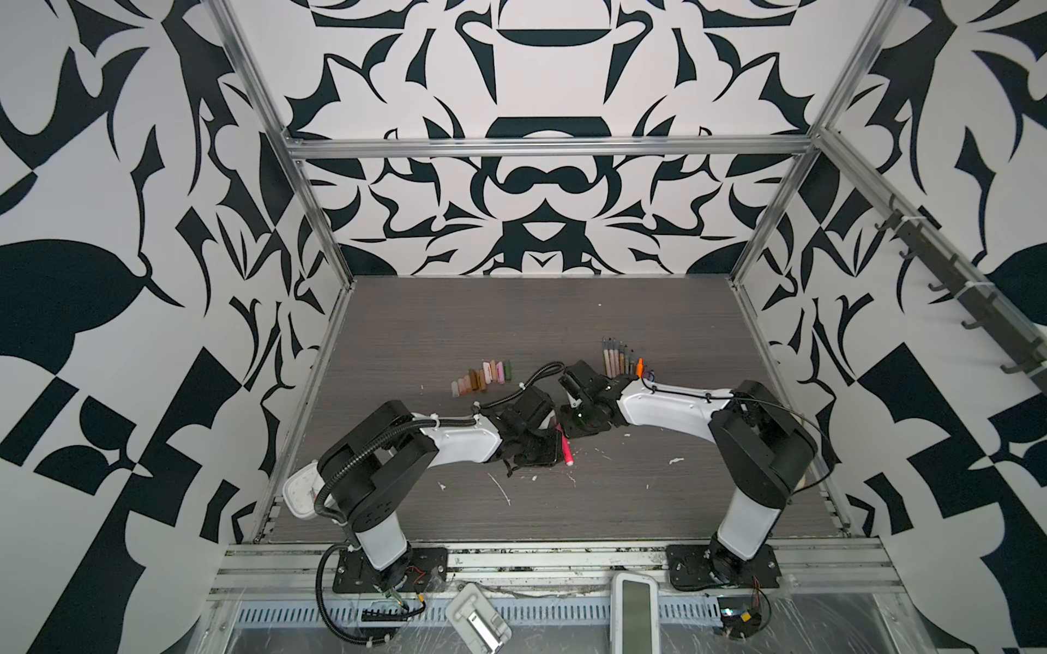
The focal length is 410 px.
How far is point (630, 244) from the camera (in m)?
1.199
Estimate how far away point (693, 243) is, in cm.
119.3
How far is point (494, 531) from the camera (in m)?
0.800
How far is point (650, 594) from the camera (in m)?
0.687
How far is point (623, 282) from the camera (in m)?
1.262
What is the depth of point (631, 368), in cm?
102.1
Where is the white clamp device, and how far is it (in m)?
(469, 605), 0.699 m
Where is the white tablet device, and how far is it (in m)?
(635, 597), 0.688 m
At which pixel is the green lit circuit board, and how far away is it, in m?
(740, 617), 0.711 m
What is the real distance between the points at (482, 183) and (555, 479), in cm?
72.2
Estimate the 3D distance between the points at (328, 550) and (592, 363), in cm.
66.9
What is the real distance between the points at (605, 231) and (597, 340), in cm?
31.2
